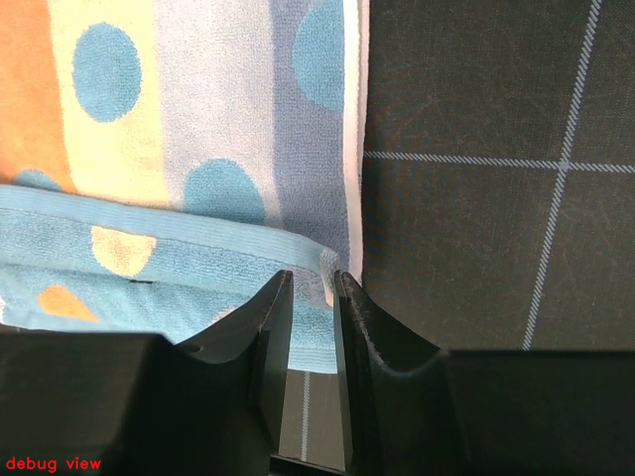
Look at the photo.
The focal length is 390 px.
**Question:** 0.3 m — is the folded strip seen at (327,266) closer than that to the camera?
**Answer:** Yes.

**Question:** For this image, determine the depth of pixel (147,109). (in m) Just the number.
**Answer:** 0.194

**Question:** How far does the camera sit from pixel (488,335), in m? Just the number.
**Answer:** 0.181

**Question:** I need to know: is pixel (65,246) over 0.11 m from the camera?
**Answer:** Yes.

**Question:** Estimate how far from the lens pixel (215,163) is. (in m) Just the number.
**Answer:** 0.190

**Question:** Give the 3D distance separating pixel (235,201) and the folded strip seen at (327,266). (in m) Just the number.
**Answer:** 0.061

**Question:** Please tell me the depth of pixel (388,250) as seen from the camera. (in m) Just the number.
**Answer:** 0.185

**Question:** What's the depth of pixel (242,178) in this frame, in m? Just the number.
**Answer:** 0.188

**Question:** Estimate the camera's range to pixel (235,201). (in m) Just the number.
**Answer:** 0.193

